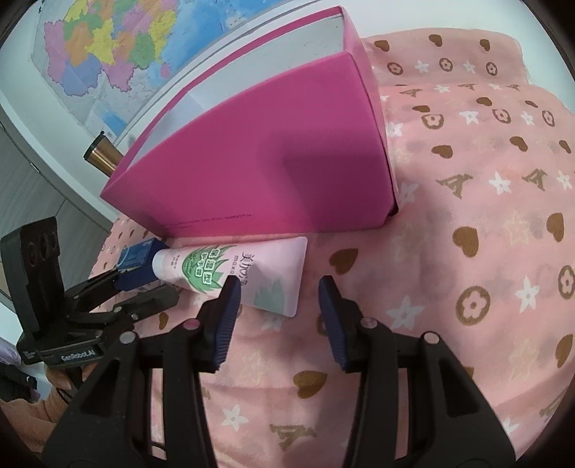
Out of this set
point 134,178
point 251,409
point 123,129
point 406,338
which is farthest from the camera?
point 123,129

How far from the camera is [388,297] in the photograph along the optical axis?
103mm

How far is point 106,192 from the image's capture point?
0.611 ft

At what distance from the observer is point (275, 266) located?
0.429 ft

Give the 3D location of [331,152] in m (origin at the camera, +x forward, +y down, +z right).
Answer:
(0.088, -0.031, 0.022)

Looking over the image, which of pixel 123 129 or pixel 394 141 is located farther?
pixel 123 129

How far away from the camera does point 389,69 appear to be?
212 mm

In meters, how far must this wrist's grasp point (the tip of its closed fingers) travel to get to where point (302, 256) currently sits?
0.024

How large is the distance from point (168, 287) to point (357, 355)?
137 mm

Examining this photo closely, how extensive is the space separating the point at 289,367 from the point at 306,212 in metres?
0.093

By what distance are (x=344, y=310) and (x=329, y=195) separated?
5.9 centimetres

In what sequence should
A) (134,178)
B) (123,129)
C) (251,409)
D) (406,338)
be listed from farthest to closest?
(123,129) > (134,178) > (251,409) > (406,338)

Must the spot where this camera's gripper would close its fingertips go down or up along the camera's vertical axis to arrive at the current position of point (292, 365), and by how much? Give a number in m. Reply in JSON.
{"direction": "down", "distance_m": 0.042}

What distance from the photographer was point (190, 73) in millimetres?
321

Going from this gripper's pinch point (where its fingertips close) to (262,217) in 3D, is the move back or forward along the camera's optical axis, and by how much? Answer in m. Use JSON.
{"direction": "forward", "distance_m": 0.025}

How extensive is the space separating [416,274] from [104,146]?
633 mm

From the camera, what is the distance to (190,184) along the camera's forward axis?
135 mm

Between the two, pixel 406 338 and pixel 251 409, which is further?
pixel 251 409

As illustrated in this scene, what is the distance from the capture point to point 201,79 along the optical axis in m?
0.291

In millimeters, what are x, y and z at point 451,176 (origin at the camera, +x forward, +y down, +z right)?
(114, -34, 117)

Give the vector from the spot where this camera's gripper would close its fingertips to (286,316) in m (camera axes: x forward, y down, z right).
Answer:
(-0.001, 0.019, 0.004)

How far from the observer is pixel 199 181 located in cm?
12.9

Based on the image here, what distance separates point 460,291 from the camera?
0.081 meters

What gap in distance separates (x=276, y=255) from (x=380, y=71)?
27.7cm

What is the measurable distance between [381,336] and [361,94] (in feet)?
0.276

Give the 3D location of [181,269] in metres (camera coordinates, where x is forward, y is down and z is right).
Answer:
(0.163, 0.034, -0.078)

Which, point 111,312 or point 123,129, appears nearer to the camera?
point 111,312
